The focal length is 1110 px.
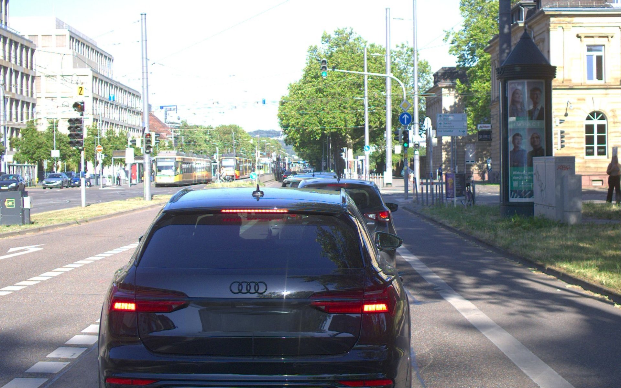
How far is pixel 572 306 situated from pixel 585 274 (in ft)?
9.64

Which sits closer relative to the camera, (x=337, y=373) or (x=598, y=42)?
(x=337, y=373)

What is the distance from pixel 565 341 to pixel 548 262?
8075 mm

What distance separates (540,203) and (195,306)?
25930 millimetres

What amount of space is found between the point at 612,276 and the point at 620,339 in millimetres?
4752

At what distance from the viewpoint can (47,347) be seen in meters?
9.75

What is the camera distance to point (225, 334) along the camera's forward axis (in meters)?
5.94

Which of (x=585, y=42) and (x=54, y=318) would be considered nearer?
(x=54, y=318)

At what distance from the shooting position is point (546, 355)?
9438mm

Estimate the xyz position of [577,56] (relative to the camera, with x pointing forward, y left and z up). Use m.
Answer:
(64.46, -15.65, 7.70)

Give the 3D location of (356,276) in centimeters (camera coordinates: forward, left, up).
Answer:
(600, -26, -47)

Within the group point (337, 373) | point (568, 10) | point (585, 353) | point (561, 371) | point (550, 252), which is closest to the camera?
point (337, 373)

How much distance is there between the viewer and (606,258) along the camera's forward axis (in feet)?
57.6

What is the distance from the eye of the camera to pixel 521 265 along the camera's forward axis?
19.1 metres

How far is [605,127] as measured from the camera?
64.6 metres

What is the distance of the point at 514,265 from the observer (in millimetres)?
19056

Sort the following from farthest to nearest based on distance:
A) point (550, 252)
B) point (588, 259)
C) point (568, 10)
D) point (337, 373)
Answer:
point (568, 10) → point (550, 252) → point (588, 259) → point (337, 373)

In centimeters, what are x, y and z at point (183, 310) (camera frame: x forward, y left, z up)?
(592, 67, -64)

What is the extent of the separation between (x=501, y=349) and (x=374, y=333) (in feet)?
13.6

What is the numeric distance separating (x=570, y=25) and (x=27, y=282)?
53997 millimetres

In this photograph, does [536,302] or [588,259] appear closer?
[536,302]

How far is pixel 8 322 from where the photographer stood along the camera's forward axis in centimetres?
1113

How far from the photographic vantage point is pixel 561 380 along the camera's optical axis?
837 centimetres
